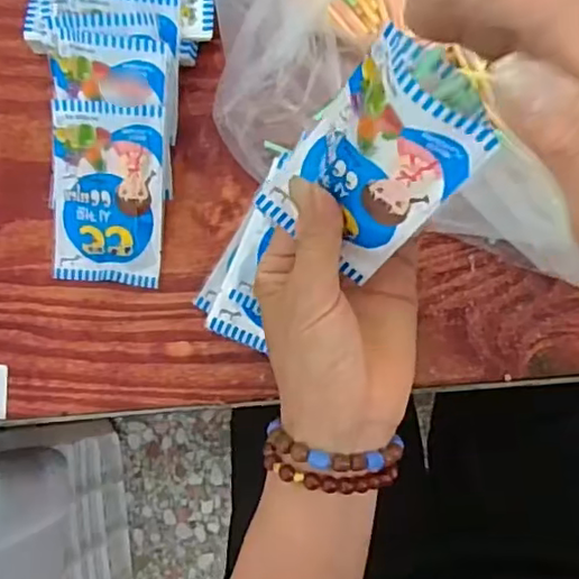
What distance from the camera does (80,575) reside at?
778mm

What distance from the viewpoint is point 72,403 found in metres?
0.384

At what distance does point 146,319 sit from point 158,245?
0.147 feet

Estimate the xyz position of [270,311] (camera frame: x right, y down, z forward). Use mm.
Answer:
(-9, 10, 313)

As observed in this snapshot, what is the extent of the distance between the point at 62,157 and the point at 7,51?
0.098 metres

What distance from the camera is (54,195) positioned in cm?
38.7

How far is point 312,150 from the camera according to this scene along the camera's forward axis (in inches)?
11.43

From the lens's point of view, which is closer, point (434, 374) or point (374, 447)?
point (374, 447)

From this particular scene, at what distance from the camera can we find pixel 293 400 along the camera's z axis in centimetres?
30.4

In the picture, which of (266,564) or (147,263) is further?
(147,263)

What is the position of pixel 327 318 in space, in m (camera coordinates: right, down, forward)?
(0.016, 0.013, 0.291)

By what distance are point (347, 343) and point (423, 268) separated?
0.368 ft

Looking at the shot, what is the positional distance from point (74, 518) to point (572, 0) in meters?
0.763

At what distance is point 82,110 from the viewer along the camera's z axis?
369mm

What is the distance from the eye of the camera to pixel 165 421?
1.005 metres

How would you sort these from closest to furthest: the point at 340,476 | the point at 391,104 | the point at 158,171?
the point at 391,104, the point at 340,476, the point at 158,171

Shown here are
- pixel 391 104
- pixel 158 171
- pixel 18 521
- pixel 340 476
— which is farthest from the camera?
pixel 18 521

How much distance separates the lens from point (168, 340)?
38.8cm

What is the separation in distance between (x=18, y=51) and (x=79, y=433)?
54.4 cm

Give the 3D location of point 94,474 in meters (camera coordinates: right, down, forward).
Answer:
(-0.260, 0.247, 0.866)

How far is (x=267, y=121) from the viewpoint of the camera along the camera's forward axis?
39.0 centimetres

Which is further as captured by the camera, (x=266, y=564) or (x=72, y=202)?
(x=72, y=202)

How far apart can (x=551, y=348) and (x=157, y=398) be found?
222 millimetres
